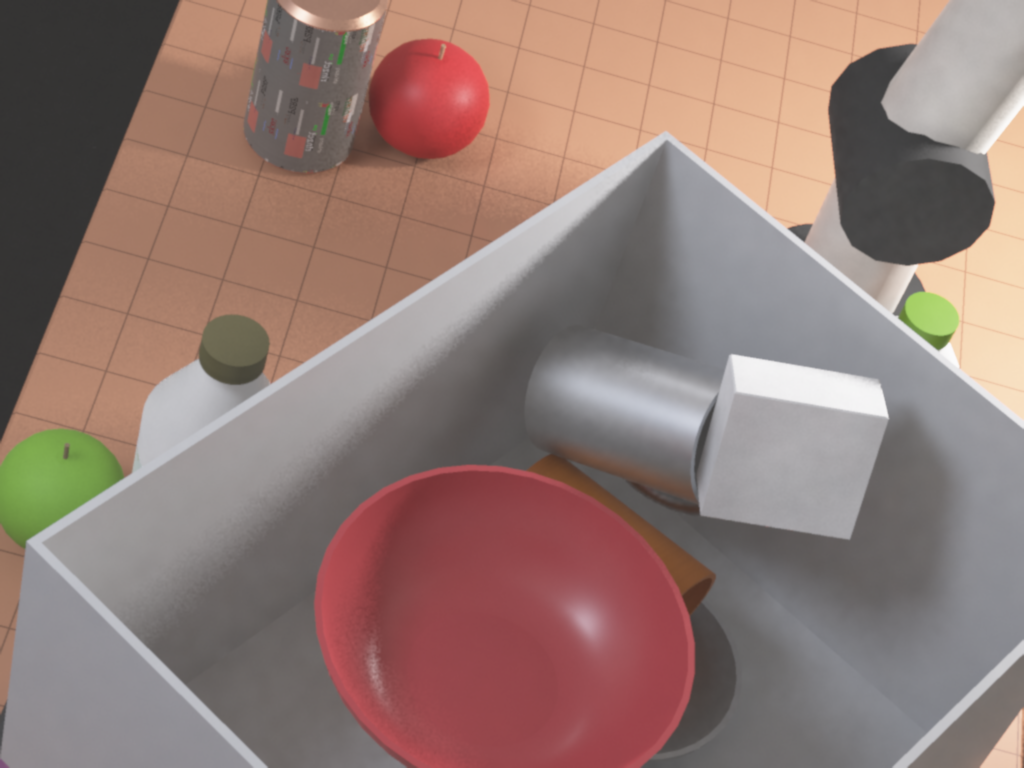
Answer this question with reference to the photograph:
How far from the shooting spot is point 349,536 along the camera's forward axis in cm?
104.2

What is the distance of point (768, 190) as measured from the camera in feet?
4.917

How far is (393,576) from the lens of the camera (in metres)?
1.069

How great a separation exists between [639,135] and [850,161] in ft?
0.766

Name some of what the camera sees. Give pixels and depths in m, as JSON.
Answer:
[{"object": "box", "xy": [791, 447], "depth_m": 1.107}, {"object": "mug", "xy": [624, 412], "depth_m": 1.149}]

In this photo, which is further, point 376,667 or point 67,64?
point 67,64

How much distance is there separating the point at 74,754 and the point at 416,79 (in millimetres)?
524

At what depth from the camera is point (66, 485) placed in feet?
3.839

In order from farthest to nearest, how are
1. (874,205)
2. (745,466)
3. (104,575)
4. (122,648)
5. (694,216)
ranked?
(874,205), (694,216), (745,466), (104,575), (122,648)

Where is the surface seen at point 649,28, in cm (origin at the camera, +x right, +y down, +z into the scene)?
(8.9, -23.1, 157.1)

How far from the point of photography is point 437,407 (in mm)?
1186

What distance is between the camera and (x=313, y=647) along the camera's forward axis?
120.8cm

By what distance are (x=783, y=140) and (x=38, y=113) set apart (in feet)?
4.227

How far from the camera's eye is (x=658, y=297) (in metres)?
1.240

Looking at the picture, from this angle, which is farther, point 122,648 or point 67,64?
point 67,64

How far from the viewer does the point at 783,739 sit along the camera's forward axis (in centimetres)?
123.6

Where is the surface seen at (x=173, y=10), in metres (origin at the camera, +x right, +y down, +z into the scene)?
(-0.387, -0.427, 2.763)

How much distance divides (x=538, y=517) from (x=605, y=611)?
5.2cm
